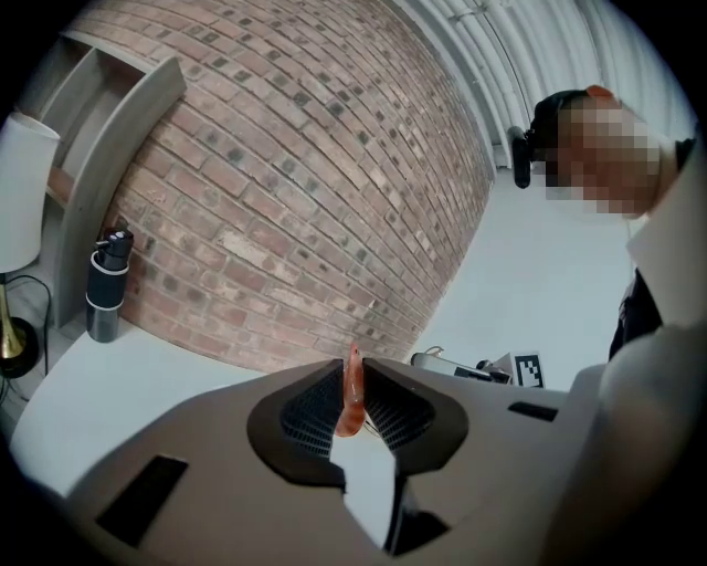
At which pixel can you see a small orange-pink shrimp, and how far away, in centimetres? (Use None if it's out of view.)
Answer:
x=351, y=397, 10 cm
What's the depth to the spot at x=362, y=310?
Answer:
64 cm
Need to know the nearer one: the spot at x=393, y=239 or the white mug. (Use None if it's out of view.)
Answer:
None
